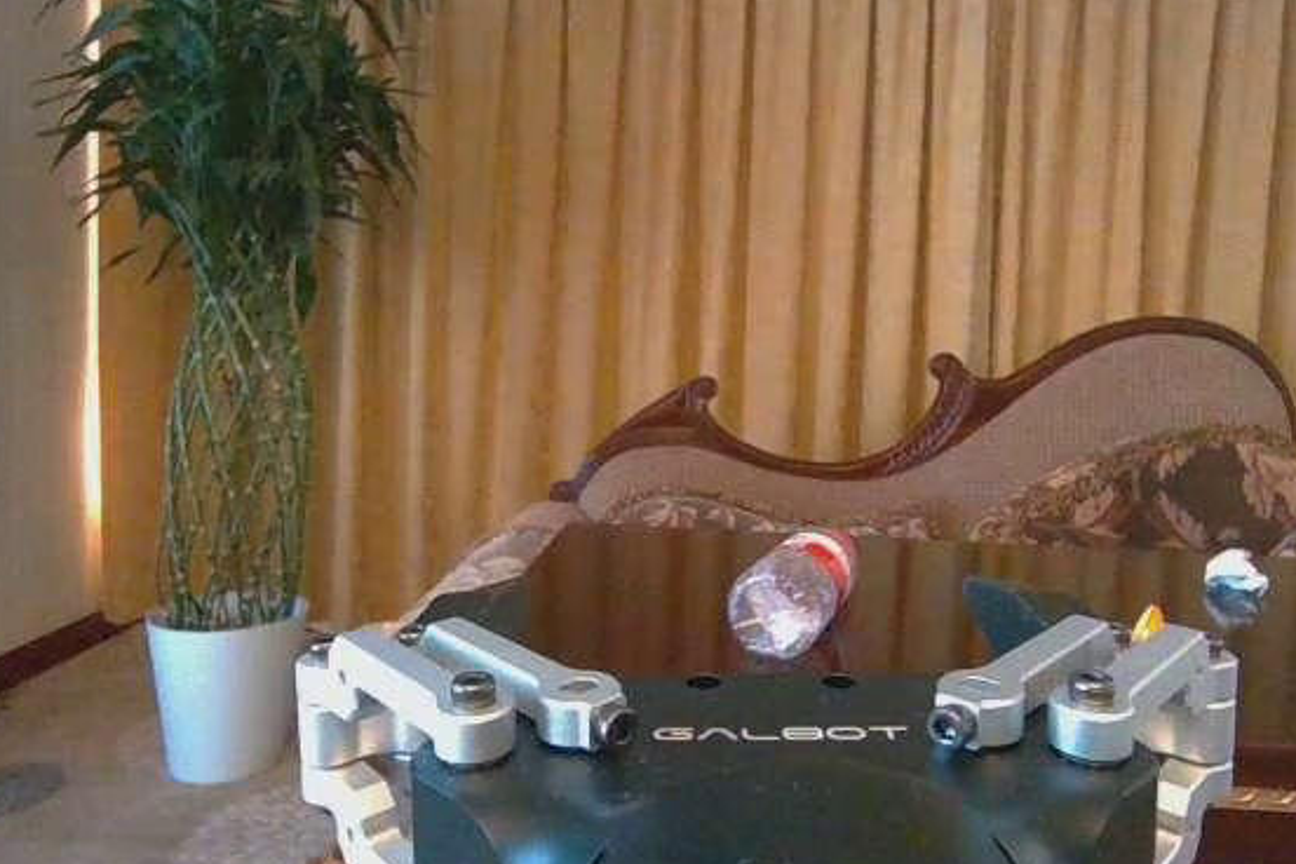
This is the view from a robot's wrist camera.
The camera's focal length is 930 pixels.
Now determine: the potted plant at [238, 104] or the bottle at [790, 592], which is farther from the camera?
the potted plant

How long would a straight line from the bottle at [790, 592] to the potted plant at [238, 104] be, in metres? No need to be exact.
1.77 m

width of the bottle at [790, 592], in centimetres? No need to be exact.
6 cm

